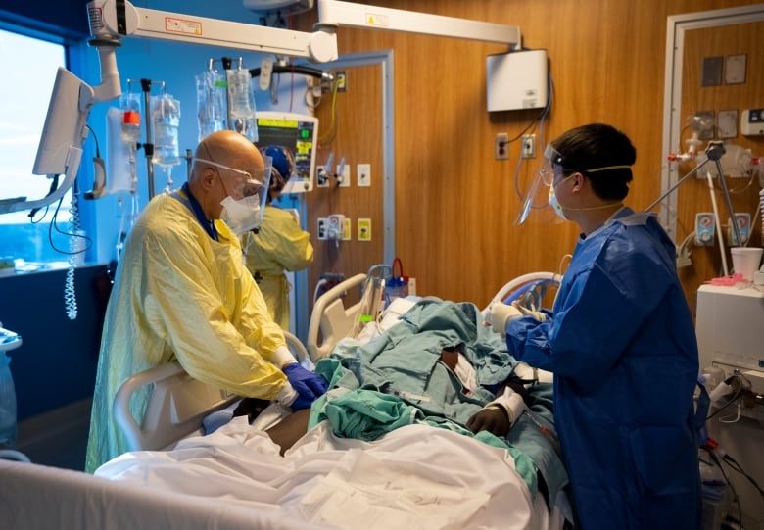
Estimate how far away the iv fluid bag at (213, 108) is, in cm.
323.0
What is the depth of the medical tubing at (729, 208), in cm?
267.0
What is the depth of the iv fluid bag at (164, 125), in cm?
304.5
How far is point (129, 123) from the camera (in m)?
2.805
